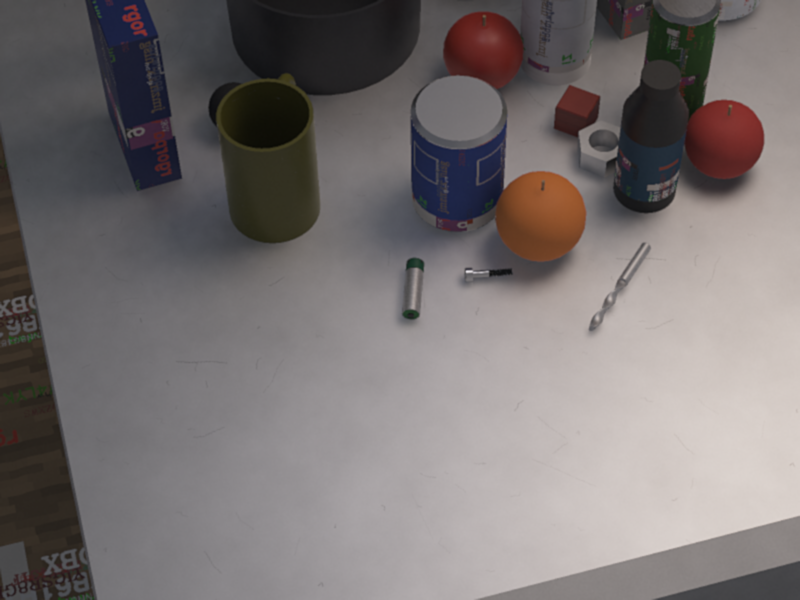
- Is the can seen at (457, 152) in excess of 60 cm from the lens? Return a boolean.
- True
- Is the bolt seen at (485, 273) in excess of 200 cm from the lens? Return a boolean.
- False
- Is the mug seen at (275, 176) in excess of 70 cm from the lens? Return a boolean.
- True
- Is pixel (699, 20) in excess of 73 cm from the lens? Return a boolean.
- True
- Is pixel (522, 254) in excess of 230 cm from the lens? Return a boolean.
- False
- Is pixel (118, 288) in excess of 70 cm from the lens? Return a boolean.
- True
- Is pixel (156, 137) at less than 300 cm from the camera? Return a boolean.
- True
